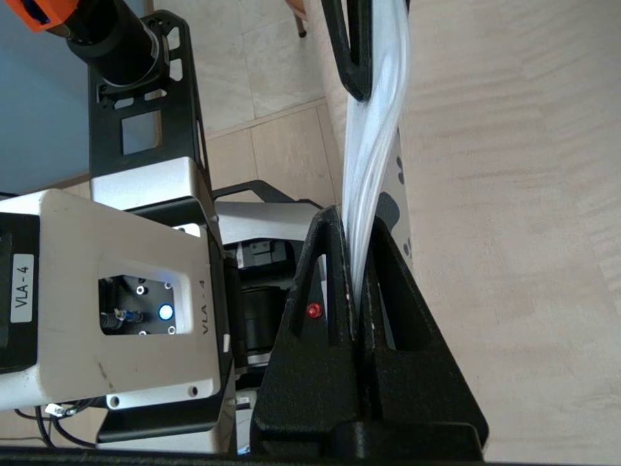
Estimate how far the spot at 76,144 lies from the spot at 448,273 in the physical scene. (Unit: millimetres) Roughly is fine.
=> 1190 mm
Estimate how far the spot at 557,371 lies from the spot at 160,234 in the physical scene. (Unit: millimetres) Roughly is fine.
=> 340 mm
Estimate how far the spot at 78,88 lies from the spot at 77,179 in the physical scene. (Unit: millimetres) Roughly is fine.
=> 456 mm
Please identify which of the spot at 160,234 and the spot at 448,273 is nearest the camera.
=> the spot at 448,273
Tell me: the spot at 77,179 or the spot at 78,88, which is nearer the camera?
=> the spot at 78,88
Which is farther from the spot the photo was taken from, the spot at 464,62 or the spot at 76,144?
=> the spot at 76,144
